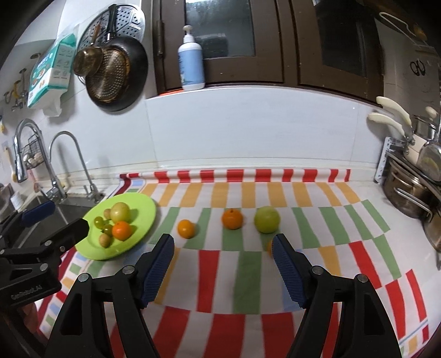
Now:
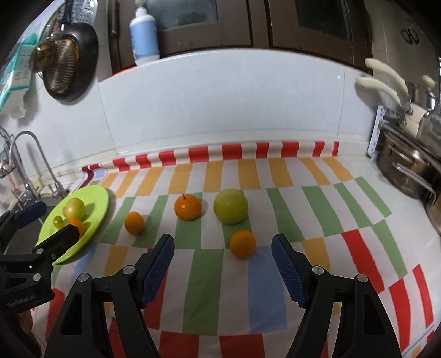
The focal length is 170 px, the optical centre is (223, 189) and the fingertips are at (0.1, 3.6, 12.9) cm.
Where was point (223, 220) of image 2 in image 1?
[261, 230]
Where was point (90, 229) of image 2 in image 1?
[138, 231]
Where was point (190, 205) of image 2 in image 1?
[237, 217]
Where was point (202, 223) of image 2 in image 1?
[243, 232]
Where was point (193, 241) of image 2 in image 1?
[237, 245]
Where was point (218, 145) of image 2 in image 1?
[252, 168]
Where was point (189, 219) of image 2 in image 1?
[233, 228]
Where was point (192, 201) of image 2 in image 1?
[238, 214]
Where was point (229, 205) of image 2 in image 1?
[268, 218]
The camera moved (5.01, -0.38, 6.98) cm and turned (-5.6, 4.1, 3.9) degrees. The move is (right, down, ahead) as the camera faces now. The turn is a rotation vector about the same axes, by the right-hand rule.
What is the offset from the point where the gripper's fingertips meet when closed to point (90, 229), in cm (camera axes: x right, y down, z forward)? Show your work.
Match in image 1: (138, 231)
Lens distortion: too large to triangulate
Depth ≈ 22.4 cm
Right of the camera ≈ -23.2 cm
Down from the camera ≈ 6.9 cm
Offset = (right, down, depth) - fingertips = (-23.2, 6.9, 22.4) - (0.1, 3.6, 12.9) = (-23.3, 3.3, 9.5) cm
Between the fingers? no
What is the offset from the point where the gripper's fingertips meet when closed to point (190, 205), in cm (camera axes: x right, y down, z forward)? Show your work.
Match in image 1: (237, 217)
Lens distortion: small
With the camera's turn undone = (237, 217) rotated by (5.6, -4.1, -3.9) degrees = (226, 199)
Shift in x = 226 - 190 = 36 px
Pixels from centre = 226 - 223 = 3 px
Depth = (focal length * move right - pixels from centre * move ahead) / shift = (170 * 5.01 - 3 * 6.98) / 36 = (851.7 - 20.94) / 36 = 830.76 / 36 = 23.1 cm
Right of the camera = (x - centre x) * depth / focal length = (190 - 223) * 23.1 / 170 = -4.5 cm
Down from the camera = (y - centre y) * depth / focal length = (205 - 189) * 23.1 / 170 = 2.2 cm
Offset = (right, down, depth) - fingertips = (-4.5, 2.2, 23.1) - (0.1, 3.6, 12.9) = (-4.6, -1.4, 10.2) cm
Between the fingers? no
